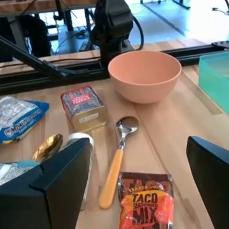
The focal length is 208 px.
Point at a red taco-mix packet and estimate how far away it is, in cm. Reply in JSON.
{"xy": [140, 193], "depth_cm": 28.5}
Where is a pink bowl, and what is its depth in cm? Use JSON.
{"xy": [145, 73], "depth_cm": 49.6}
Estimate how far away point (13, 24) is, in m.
1.329
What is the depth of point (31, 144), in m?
0.370
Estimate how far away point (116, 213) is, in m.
0.273
